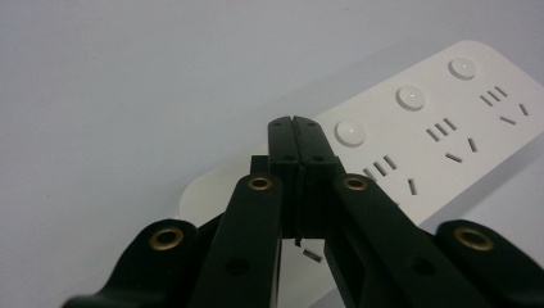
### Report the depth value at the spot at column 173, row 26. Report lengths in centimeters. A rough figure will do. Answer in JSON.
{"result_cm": 21}

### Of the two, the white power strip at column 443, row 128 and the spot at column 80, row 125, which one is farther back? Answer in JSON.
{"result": "spot at column 80, row 125"}

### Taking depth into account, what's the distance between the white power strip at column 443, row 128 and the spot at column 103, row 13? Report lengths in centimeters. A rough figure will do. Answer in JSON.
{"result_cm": 25}

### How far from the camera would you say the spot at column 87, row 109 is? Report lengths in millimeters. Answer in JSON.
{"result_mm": 176}

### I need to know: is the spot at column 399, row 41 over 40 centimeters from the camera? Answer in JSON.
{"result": false}

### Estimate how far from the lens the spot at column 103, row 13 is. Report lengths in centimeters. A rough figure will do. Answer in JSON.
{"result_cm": 22}

